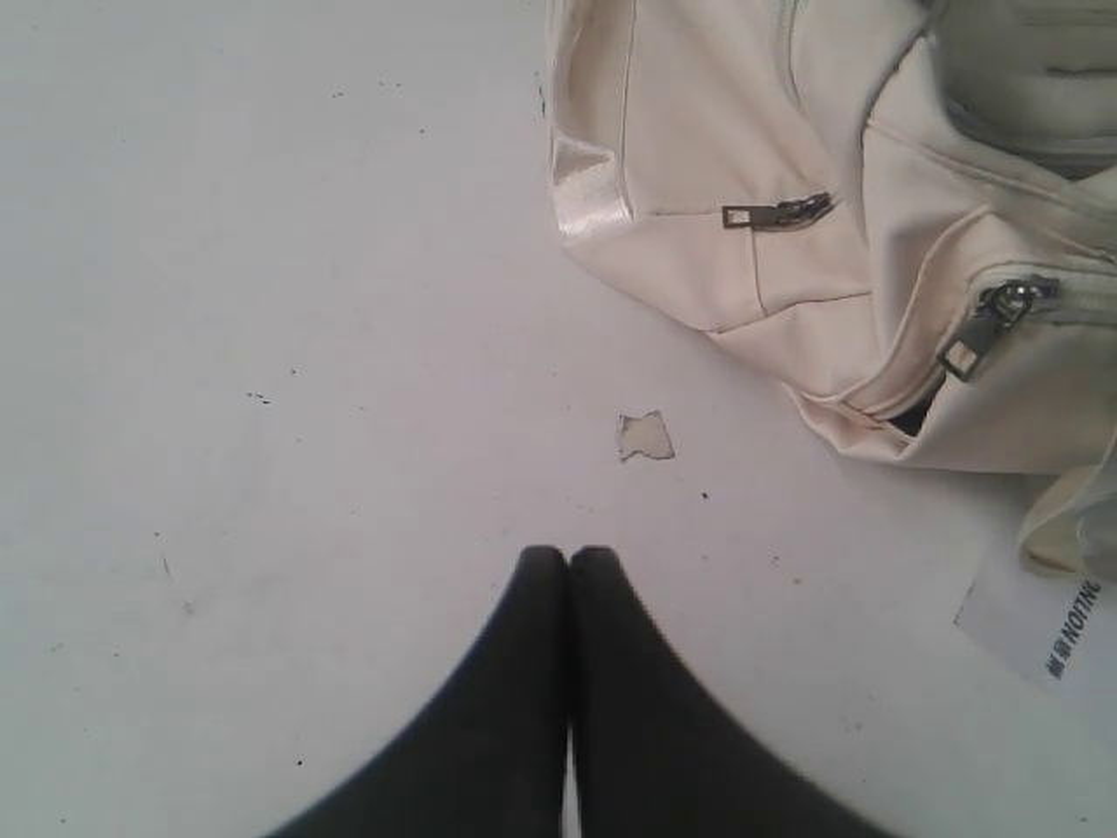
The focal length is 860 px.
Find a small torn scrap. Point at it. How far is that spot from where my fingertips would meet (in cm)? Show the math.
Where the fingertips would meet: pixel (567, 609), depth ≈ 12.0 cm
Small torn scrap: pixel (646, 435), depth ≈ 32.3 cm
Forward = object depth − fingertip depth = 32.3 − 12.0 = 20.3 cm
Right of the fingertips ≈ 3.2 cm
Down from the fingertips ≈ -1.1 cm
Total distance = √(forward² + right² + down²) = √(20.3² + 3.2² + (-1.1)²) = 20.6 cm
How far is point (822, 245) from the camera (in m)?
0.318
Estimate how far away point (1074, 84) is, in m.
0.247
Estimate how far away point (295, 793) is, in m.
0.229
